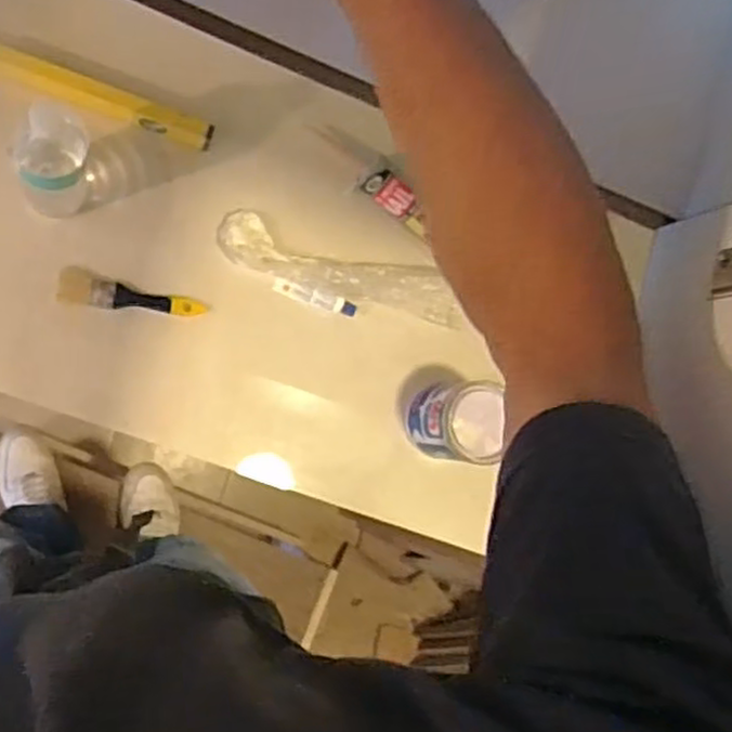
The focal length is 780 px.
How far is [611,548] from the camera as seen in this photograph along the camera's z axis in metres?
0.289

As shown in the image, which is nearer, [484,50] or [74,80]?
[484,50]

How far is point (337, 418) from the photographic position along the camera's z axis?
107.8 cm

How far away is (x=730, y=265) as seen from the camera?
0.403m

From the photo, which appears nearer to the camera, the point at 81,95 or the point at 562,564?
the point at 562,564

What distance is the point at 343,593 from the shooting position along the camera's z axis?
2.041 meters

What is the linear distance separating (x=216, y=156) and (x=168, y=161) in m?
0.061

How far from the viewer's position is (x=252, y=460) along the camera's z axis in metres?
1.036

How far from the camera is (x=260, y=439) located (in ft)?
3.426

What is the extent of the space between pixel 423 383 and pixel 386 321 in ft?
0.321

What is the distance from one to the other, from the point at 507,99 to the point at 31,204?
756 mm

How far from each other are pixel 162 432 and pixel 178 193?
1.018ft

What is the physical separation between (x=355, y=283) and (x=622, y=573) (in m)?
0.766

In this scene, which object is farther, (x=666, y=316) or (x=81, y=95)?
(x=81, y=95)

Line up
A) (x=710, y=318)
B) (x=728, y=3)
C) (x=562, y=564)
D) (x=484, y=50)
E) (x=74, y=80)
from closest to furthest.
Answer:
(x=562, y=564) → (x=484, y=50) → (x=710, y=318) → (x=728, y=3) → (x=74, y=80)

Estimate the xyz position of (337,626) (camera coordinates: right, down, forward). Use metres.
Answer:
(-0.082, 0.677, 2.031)

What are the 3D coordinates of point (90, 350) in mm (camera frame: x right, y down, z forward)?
(-346, -20, 938)

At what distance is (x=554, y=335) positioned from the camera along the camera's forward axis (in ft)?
1.141

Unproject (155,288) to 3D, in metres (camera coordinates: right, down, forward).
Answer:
(-0.267, -0.098, 0.957)

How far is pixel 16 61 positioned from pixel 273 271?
0.391 meters

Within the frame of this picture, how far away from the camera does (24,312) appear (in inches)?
36.40

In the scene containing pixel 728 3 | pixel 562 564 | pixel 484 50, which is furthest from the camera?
pixel 728 3

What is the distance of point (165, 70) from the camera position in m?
0.943
